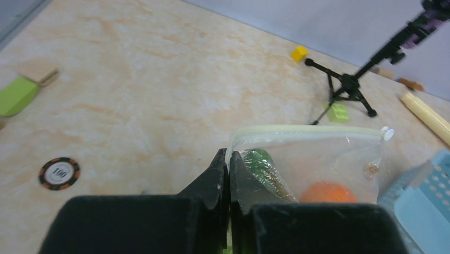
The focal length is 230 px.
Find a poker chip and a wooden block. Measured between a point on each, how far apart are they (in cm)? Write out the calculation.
Poker chip: pixel (60, 171), depth: about 26.6 cm
Wooden block: pixel (38, 70), depth: about 30.9 cm
Offset in the image plane: about 14.4 cm
Depth offset = 30.9 - 26.6 = 4.3 cm
Straight-line distance = sqrt(offset in the image plane^2 + depth offset^2) = sqrt(14.4^2 + 4.3^2) = 15.0 cm
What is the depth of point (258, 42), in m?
0.521
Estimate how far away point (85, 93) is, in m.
0.327
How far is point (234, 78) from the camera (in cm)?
43.6
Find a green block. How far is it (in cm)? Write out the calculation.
Location: (338, 114)
Edge pixels: (328, 117), (346, 110)
Size in pixels = sqrt((346 - 328)^2 + (117 - 110)^2) = 19 px
True size: about 3.7 cm
Distance from the camera = focal length * true size / size in pixels = 230 * 3.7 / 19 = 44.8 cm
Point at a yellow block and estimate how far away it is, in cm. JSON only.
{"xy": [299, 53], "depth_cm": 51.3}
